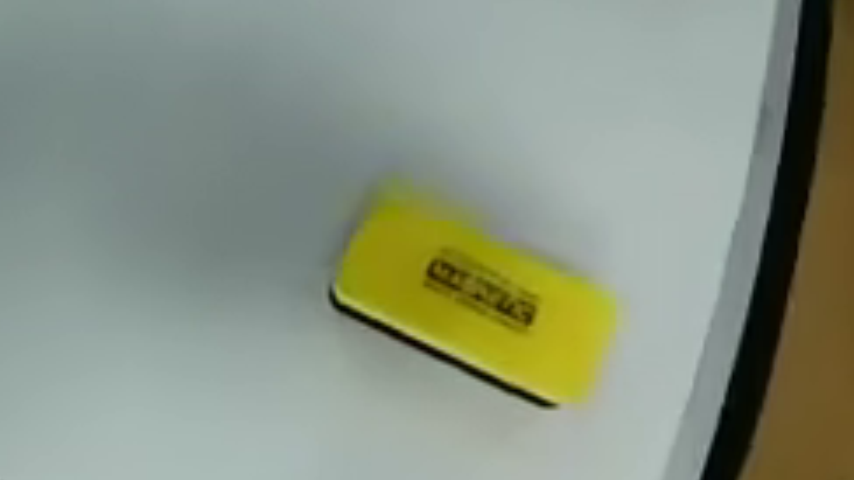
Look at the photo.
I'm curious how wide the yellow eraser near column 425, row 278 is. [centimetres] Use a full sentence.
For the yellow eraser near column 425, row 278, the width is 4.8 centimetres.
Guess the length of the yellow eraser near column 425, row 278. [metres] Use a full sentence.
End to end, the yellow eraser near column 425, row 278 spans about 0.111 metres.
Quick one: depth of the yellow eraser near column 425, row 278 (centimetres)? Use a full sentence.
The camera sees the yellow eraser near column 425, row 278 at a depth of 28.3 centimetres.
